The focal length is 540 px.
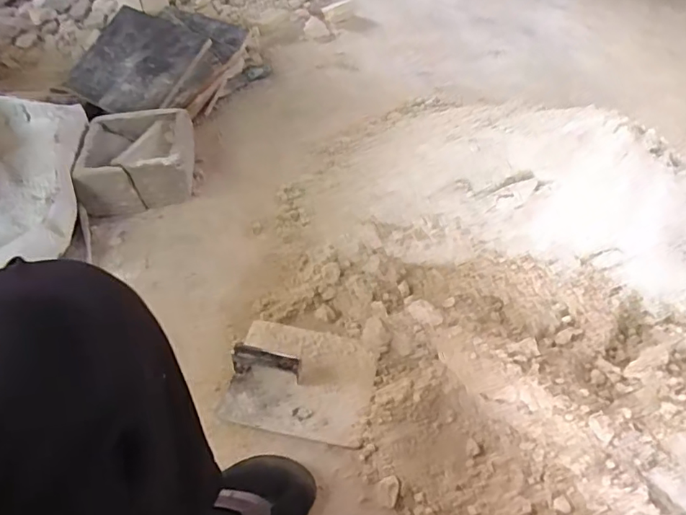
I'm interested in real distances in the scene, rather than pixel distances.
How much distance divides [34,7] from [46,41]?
8.3 centimetres

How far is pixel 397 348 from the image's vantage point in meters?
0.822

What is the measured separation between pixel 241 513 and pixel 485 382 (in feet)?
1.147

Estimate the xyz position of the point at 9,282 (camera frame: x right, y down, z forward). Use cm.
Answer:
(-17.4, 1.3, 28.0)

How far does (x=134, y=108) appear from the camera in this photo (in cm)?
107.3

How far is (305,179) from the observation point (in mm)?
1064

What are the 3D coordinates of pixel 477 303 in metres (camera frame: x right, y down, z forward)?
(0.210, 0.071, 0.850)

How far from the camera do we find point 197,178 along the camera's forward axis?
3.442ft

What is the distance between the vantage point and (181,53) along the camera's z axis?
110.5 cm

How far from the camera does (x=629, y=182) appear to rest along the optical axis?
0.783 m

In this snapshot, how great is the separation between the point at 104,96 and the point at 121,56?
0.090 m

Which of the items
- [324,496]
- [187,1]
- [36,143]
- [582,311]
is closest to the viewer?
[324,496]

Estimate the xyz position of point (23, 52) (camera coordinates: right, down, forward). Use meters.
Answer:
(-0.756, -0.485, 1.264)

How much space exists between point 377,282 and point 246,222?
27.6 centimetres

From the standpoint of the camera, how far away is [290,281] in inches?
35.30

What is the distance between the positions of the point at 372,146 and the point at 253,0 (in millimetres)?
718

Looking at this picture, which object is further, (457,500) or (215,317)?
(215,317)

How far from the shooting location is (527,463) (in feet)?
2.292

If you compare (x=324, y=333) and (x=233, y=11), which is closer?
(x=324, y=333)

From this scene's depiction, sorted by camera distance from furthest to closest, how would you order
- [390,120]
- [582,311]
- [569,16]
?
1. [569,16]
2. [390,120]
3. [582,311]

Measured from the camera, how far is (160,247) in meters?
0.970

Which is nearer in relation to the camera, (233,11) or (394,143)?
(394,143)

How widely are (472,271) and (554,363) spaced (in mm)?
197
